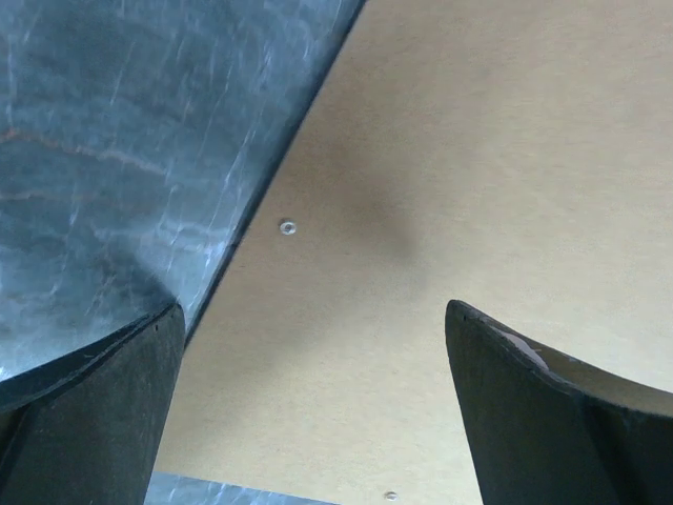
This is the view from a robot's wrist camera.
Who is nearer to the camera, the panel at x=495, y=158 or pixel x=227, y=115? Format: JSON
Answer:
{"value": "pixel x=227, y=115"}
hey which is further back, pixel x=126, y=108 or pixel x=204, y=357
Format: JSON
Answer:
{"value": "pixel x=204, y=357"}
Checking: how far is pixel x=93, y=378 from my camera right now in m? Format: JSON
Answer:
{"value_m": 0.087}
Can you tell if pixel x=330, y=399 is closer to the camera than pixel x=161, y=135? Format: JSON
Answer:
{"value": false}
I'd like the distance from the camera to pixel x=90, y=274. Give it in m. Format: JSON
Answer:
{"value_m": 0.125}
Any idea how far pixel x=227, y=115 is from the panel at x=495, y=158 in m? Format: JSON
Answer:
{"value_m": 0.089}
